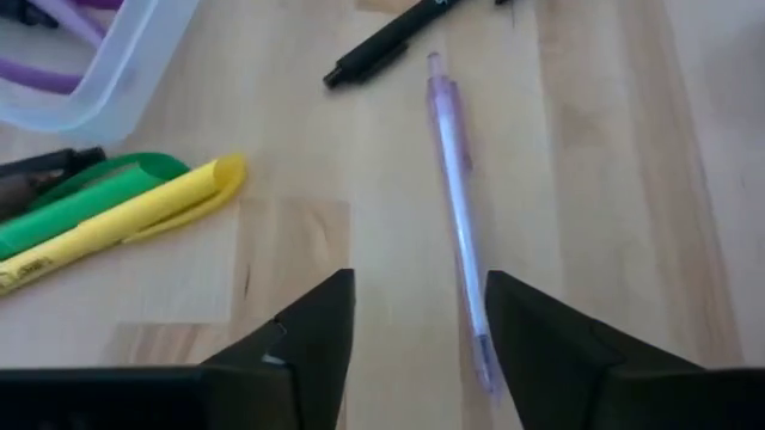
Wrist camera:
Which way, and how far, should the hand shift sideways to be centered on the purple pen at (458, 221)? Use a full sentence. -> The lateral offset of the purple pen at (458, 221) from the gripper fingertips is 2 centimeters to the right.
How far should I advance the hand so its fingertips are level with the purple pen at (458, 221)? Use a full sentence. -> The forward distance from the fingertips along the gripper's axis to the purple pen at (458, 221) is 6 centimeters.
